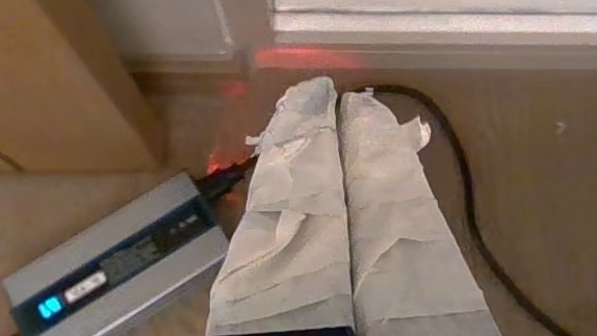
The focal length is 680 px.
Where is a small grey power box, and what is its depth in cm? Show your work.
Pixel: (104, 279)
Edges: (19, 333), (212, 215)
Size in pixels = √((212 - 19)² + (333 - 215)²) = 226 px
Actual size ≈ 21.9 cm
Distance = focal length · actual size / size in pixels = 680 · 21.9 / 226 = 65.9 cm
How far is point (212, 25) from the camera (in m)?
0.690
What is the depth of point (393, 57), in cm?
76.4
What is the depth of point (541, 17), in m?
0.722
